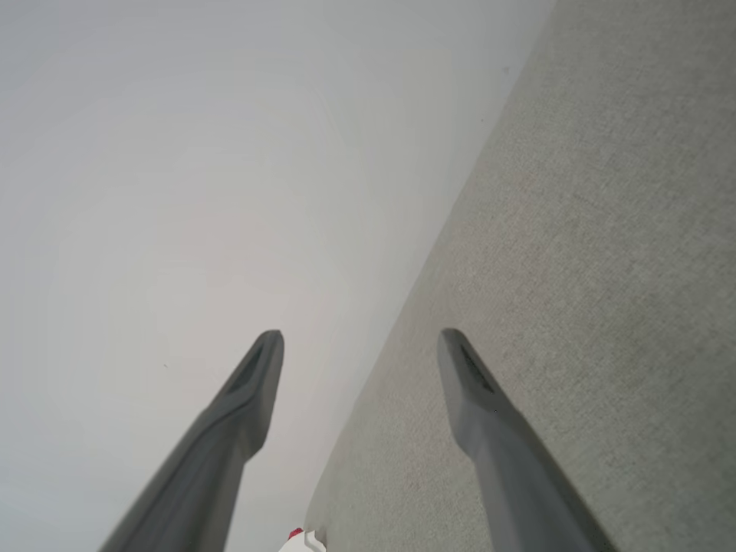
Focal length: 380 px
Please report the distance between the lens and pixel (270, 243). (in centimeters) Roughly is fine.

Estimated at 57 centimeters.

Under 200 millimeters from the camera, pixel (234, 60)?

No

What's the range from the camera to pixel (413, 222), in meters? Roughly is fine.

Depth: 0.58 meters.

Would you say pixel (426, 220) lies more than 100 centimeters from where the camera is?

No

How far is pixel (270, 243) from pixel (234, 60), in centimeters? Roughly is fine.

About 25 centimeters.

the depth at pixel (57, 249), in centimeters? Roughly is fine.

Approximately 54 centimeters.

